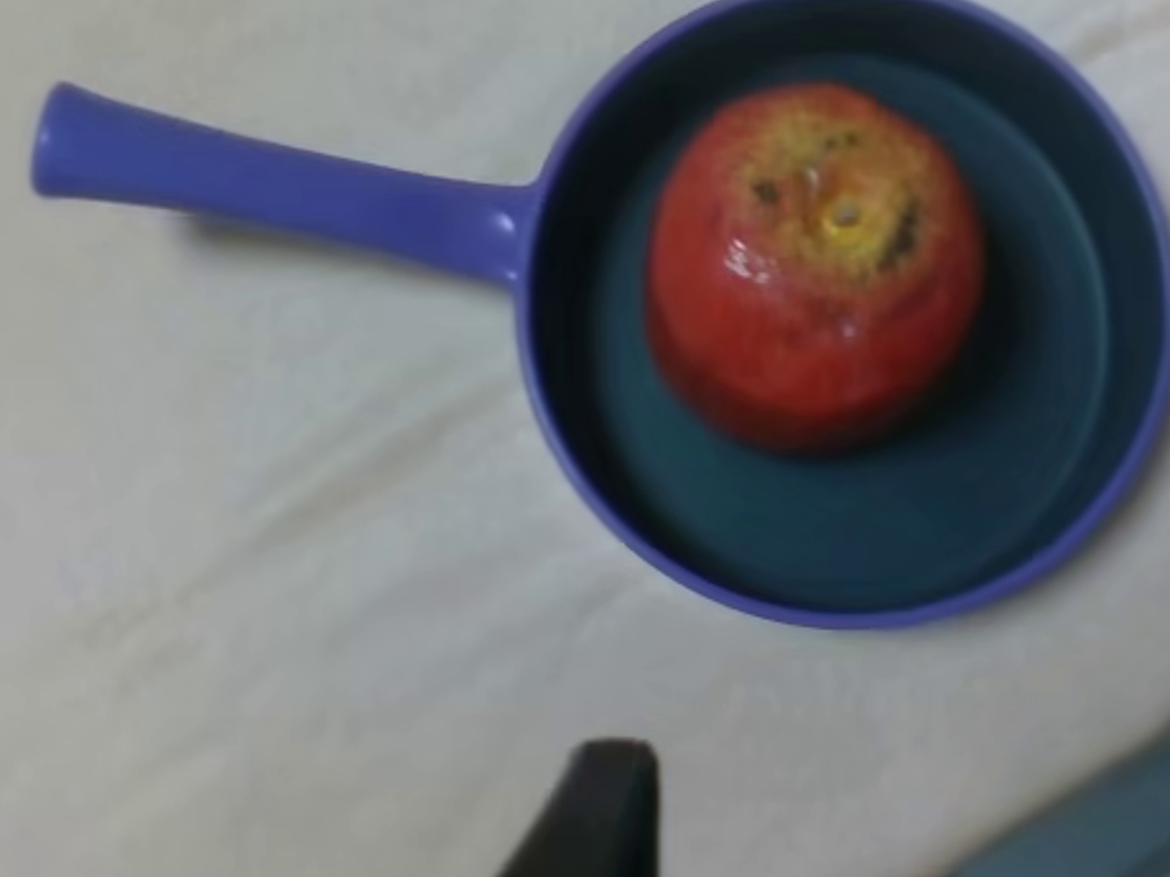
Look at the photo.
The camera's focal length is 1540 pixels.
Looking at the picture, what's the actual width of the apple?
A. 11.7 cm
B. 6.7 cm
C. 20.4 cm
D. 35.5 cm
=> B
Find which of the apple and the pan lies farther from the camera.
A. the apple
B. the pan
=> B
